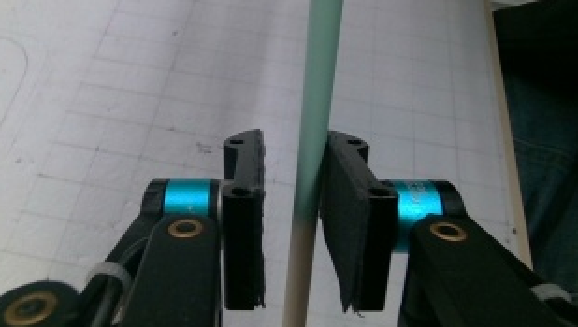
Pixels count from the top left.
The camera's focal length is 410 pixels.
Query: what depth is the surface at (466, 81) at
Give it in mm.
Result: 253
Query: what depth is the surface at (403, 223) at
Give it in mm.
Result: 79
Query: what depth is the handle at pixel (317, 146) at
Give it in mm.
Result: 97
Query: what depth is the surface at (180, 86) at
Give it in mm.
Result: 226
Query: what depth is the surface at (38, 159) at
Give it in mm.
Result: 197
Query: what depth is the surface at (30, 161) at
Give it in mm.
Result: 196
